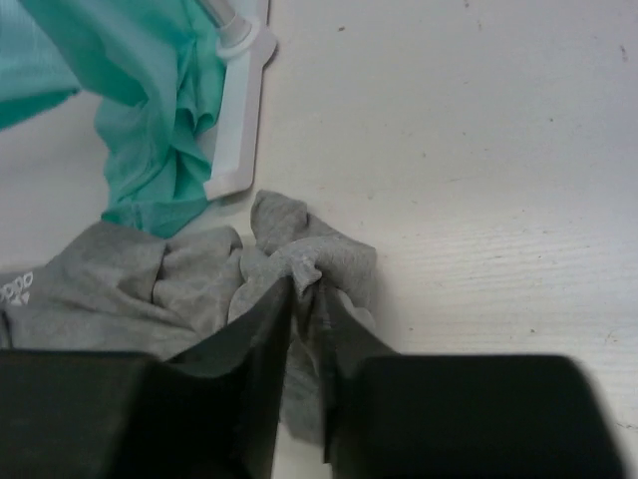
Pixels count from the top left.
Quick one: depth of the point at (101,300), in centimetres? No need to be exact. 24cm
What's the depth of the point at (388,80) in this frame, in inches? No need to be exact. 13in
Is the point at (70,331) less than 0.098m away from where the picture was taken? nope
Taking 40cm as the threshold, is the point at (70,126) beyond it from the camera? yep
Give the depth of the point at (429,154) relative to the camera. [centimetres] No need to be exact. 27cm
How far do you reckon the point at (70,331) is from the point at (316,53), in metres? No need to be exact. 0.31m
